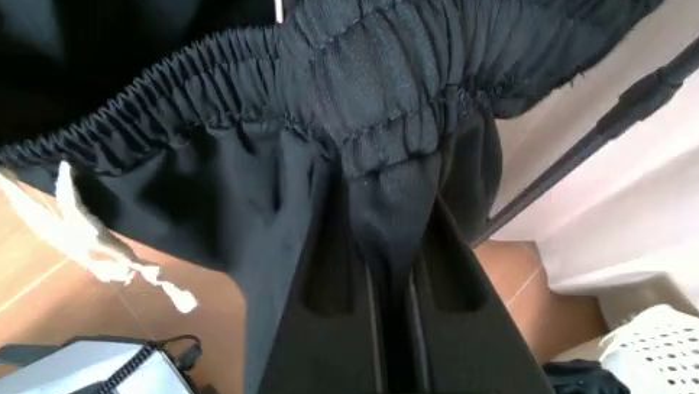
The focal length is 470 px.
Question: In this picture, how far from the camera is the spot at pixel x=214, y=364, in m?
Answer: I'd say 1.061 m.

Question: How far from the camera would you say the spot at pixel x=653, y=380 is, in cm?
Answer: The depth is 109.6 cm.

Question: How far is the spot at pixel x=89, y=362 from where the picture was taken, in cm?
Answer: Somewhere near 79.5 cm.

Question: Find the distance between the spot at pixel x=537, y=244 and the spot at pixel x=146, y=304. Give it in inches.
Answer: About 38.7 in apart.

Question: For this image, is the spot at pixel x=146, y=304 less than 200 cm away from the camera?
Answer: Yes

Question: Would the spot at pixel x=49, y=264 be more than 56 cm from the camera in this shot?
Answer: Yes

